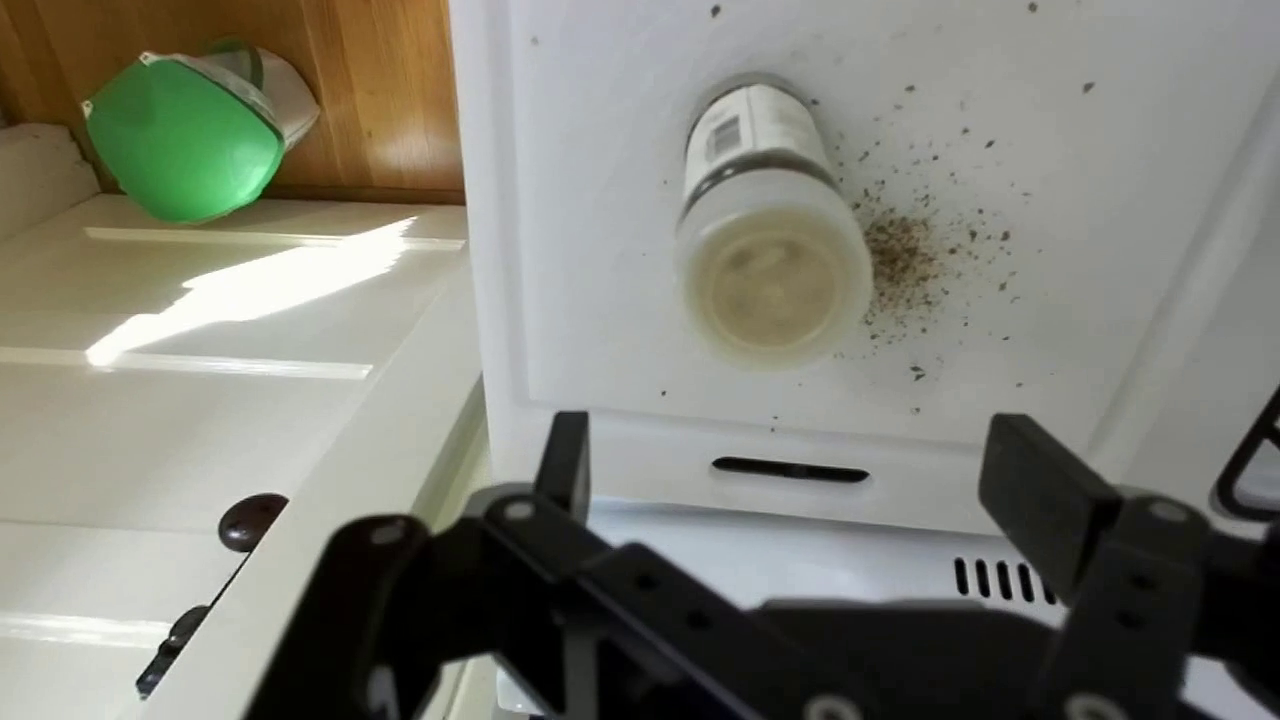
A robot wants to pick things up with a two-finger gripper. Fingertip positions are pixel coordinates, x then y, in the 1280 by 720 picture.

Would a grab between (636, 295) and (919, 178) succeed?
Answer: Yes

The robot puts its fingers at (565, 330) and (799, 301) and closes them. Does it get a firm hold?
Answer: No

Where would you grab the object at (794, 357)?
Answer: [[641, 249], [902, 223]]

